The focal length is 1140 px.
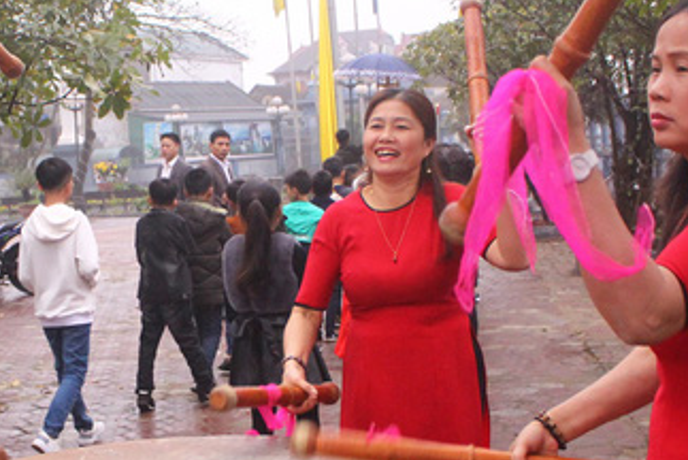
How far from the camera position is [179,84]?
185 ft

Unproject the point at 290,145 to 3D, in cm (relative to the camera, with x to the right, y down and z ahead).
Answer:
(-239, -372, 5071)

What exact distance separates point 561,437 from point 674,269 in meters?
0.52

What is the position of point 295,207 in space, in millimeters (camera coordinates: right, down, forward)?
(-371, -165, 8532)

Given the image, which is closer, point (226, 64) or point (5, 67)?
point (5, 67)

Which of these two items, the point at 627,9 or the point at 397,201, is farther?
the point at 627,9

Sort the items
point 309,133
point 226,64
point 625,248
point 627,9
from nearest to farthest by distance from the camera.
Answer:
point 625,248 → point 627,9 → point 309,133 → point 226,64

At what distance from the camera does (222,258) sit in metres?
7.73

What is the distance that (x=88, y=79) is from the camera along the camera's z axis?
6.71 m

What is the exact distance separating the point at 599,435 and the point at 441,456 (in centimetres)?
527

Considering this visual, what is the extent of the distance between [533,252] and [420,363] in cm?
112

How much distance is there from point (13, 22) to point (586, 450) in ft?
13.6

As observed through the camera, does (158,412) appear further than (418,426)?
Yes

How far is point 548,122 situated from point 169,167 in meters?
10.1

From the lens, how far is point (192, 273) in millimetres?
8284

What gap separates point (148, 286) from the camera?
26.0 ft

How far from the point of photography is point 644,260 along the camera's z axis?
1.64 m

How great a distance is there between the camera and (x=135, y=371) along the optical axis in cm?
971

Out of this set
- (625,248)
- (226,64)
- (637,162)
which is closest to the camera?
(625,248)

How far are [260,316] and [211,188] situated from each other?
242 centimetres

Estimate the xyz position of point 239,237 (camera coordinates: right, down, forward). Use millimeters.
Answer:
(-651, 47, 7059)

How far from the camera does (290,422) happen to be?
3287 mm

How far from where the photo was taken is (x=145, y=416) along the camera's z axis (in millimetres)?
7905
